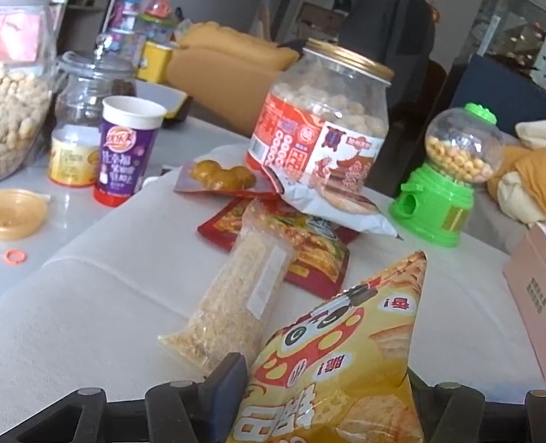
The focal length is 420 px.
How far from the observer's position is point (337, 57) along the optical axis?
1.126ft

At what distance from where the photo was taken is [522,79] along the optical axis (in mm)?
1395

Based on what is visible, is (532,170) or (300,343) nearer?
(300,343)

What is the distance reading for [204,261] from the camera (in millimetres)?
240

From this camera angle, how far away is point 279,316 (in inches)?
8.64

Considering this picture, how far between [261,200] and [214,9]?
4.19 m

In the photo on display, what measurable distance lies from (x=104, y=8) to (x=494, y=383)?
106.41 inches

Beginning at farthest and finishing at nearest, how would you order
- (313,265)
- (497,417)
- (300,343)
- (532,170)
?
1. (532,170)
2. (313,265)
3. (300,343)
4. (497,417)

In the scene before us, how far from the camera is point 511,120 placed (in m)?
1.46

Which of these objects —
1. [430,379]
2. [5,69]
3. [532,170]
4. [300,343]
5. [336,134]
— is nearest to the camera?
[300,343]

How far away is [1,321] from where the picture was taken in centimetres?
15.1

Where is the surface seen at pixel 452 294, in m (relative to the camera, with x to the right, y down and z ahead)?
(0.144, 0.057, 0.314)

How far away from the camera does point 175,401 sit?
87 mm

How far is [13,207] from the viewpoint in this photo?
0.41m

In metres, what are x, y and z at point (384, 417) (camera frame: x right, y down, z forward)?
(0.028, 0.050, 0.096)

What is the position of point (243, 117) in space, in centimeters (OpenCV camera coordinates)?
(-12.3, -41.7, 166.0)

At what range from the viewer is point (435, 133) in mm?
397

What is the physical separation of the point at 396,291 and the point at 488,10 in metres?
1.86

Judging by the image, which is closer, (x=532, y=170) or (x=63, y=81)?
(x=63, y=81)

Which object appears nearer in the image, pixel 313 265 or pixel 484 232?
pixel 313 265

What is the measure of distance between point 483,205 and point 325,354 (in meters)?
1.24

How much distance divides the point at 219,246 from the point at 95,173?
0.34 metres

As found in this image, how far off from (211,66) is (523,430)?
164.2 centimetres
